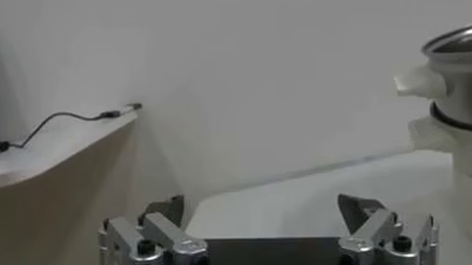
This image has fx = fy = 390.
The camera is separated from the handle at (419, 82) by 15.4 inches.
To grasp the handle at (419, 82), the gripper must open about 1.9 inches.
